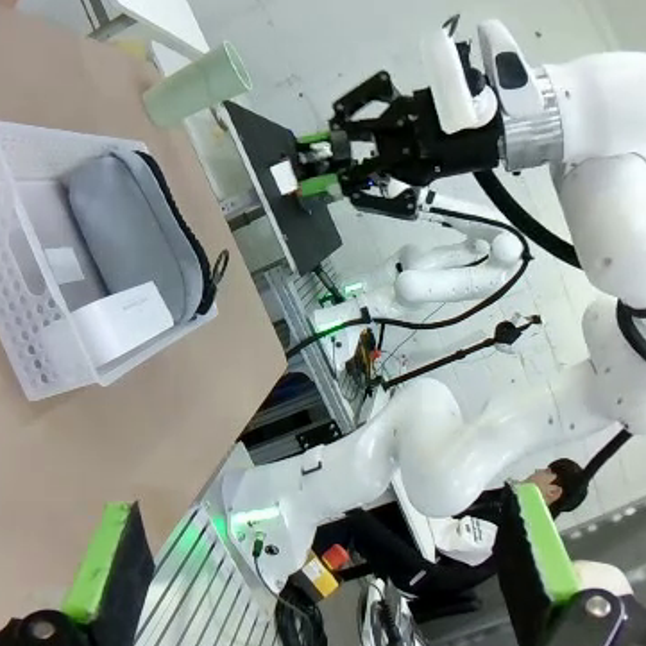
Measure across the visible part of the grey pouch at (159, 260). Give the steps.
Actual size ≈ 19.5 cm
Endpoints: (85, 164), (201, 314)
Size in pixels = √((201 - 85)² + (314 - 164)²) = 190 px
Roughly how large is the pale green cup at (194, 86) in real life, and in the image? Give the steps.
Actual size ≈ 16.9 cm
Endpoints: (146, 111), (242, 63)
Size in pixels = √((242 - 146)² + (111 - 63)²) = 107 px
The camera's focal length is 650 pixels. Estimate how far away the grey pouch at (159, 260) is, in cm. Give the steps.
Depth = focal length × actual size / size in pixels = 650 × 19.5 / 190 = 66.7 cm
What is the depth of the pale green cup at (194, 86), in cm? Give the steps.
Depth = focal length × actual size / size in pixels = 650 × 16.9 / 107 = 102.7 cm
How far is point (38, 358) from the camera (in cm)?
46.6
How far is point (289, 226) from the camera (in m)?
2.113
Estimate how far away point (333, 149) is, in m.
0.542
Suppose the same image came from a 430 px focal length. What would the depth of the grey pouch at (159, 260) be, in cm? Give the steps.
Depth = focal length × actual size / size in pixels = 430 × 19.5 / 190 = 44.1 cm
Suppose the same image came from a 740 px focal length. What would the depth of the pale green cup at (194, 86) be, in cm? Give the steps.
Depth = focal length × actual size / size in pixels = 740 × 16.9 / 107 = 116.9 cm
